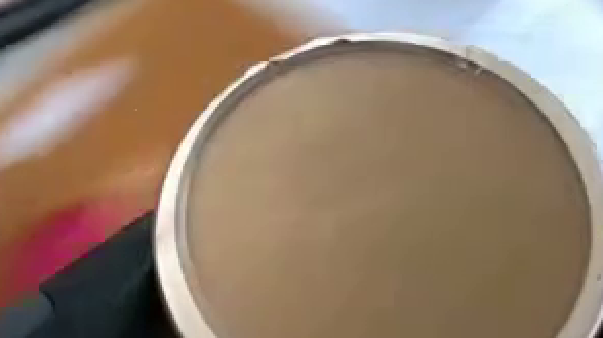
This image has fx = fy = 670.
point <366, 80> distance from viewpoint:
3.7 inches.
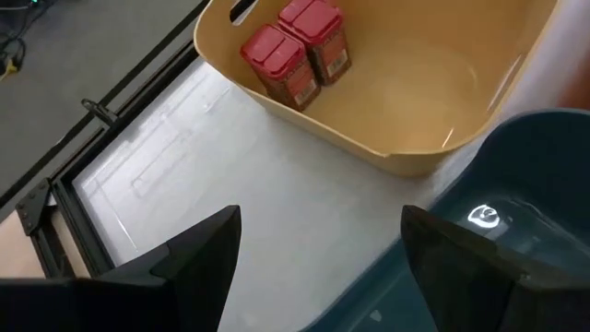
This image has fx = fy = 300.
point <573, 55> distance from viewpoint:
12.0 inches.
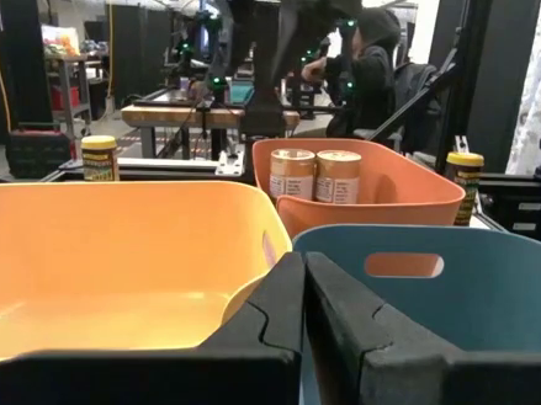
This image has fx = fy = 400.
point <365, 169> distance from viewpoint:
24.2 inches.
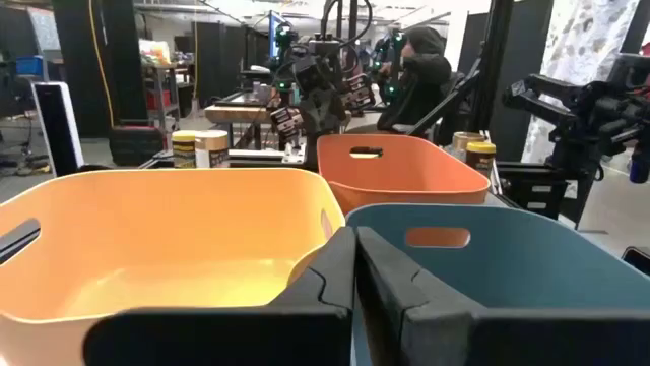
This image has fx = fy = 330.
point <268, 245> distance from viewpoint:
15.8 inches.
